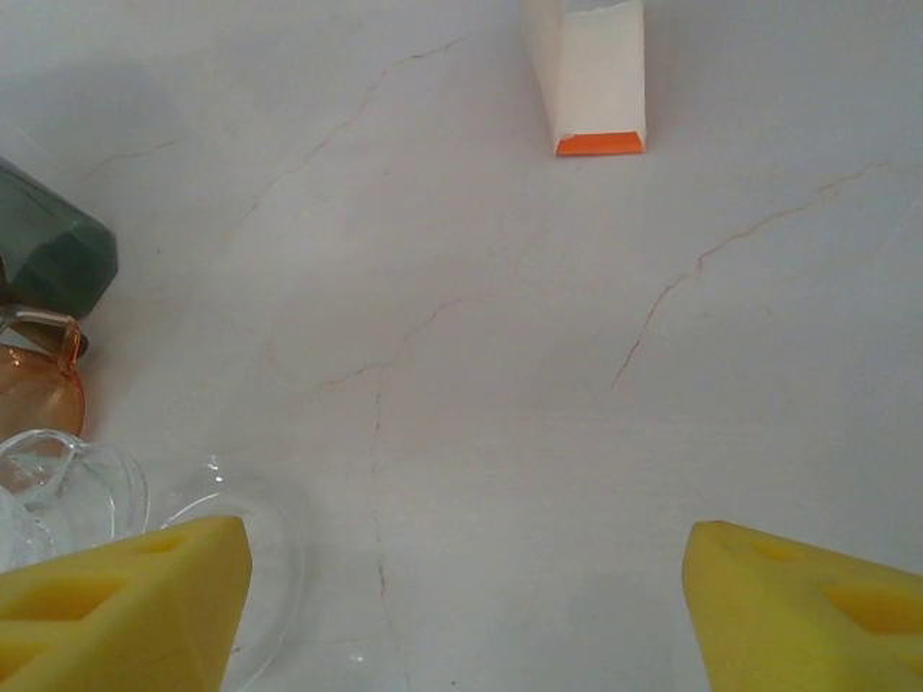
**Before grasping the dark dripper at pixel (51, 248), does the gripper need to go left?**
Yes

**Tell me the distance from the viewpoint to the dark dripper at pixel (51, 248). In cm, please.**
34.5

